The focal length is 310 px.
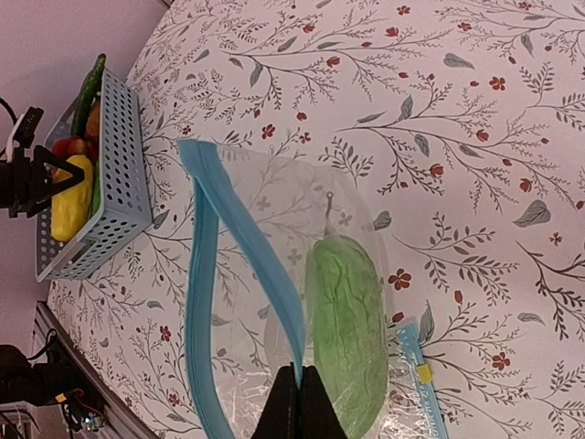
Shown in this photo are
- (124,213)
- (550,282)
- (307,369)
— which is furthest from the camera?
(124,213)

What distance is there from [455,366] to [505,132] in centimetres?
19.4

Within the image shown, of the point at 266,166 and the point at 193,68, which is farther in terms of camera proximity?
the point at 193,68

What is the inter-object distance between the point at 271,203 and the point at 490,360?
0.218 m

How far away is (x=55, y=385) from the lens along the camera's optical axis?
0.320 metres

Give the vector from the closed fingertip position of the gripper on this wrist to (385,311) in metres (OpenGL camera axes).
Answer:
(0.069, -0.020, -0.134)

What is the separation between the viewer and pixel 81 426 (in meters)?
0.321

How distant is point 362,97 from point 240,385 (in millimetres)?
287

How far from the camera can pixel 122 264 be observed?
371 mm

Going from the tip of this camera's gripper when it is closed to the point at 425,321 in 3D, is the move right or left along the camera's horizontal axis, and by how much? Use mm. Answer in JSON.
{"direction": "right", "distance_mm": 98}

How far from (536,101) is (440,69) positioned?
3.82 inches

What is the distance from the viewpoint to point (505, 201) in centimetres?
20.6

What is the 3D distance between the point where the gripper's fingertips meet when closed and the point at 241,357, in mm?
176

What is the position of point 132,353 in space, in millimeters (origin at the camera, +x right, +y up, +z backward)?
(-203, -169, -330)

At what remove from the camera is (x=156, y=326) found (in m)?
0.321

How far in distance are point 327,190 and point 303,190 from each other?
2.1 centimetres

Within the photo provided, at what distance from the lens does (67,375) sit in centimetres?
35.1

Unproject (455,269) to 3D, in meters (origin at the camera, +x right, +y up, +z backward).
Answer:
(0.122, -0.039, -0.212)

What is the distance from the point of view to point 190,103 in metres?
0.389

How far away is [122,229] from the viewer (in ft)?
1.108

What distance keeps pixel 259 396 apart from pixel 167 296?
155 mm

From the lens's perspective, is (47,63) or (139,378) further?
(47,63)

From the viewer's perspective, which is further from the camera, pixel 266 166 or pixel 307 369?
pixel 266 166

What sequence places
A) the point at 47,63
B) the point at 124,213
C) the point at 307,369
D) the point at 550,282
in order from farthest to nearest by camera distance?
the point at 47,63 > the point at 124,213 > the point at 550,282 > the point at 307,369

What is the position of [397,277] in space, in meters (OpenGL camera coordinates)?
(0.080, -0.046, -0.230)

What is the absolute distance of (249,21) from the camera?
15.28 inches

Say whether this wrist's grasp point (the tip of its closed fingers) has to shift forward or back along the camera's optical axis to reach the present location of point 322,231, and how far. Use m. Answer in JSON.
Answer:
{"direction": "forward", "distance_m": 0.153}
